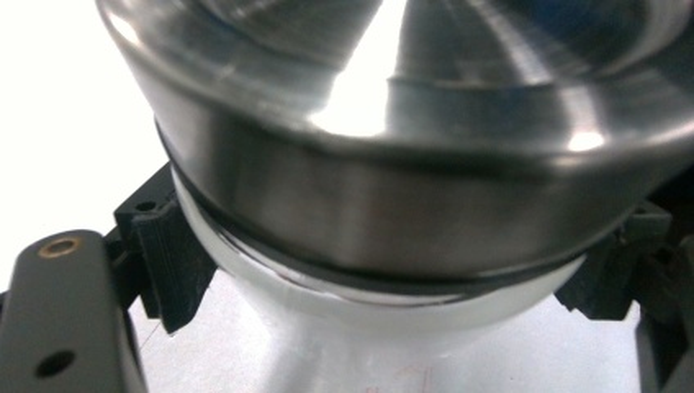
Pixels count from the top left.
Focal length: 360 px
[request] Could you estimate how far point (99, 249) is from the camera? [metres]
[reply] About 0.067 m from the camera.
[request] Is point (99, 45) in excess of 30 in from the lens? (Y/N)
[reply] N
